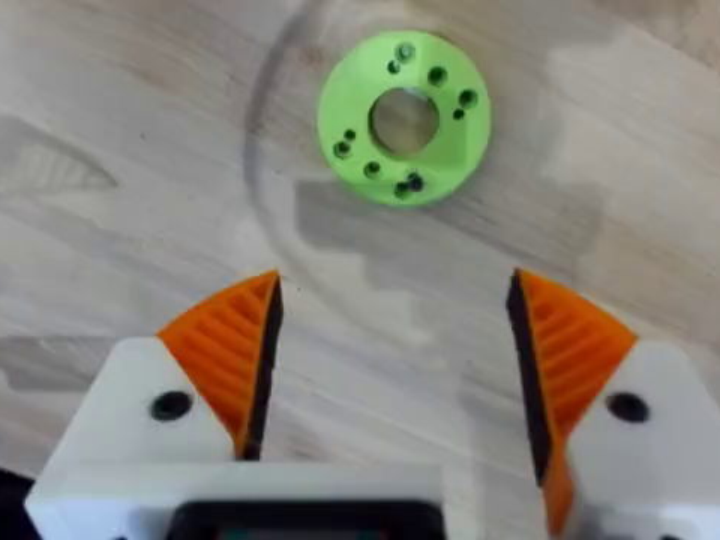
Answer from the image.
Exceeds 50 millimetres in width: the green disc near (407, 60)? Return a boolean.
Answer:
true
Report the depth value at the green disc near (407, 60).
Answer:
271 millimetres
